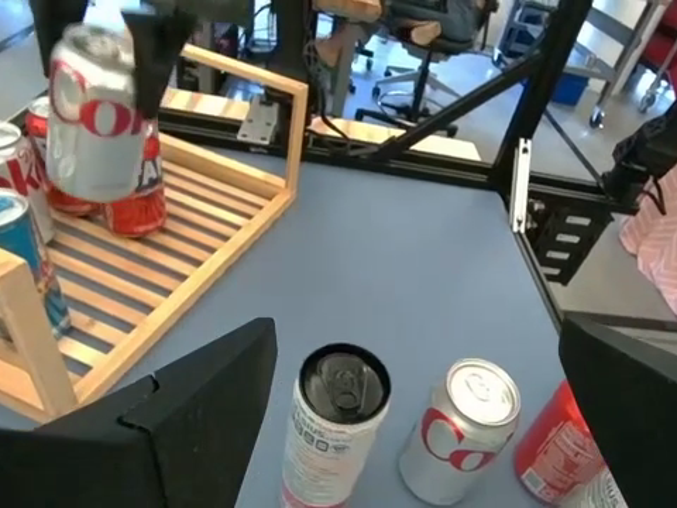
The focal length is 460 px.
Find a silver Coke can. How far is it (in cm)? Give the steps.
Pixel: (98, 126)
Edge pixels: (49, 111), (139, 116)
Size in the image = √((139 - 49)² + (116 - 111)²) = 90 px
True size ≈ 6.3 cm
Depth = focal length · true size / size in the image = 460 · 6.3 / 90 = 32.2 cm
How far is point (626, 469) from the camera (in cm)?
8.3
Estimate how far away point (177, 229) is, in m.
0.548
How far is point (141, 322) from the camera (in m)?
0.420
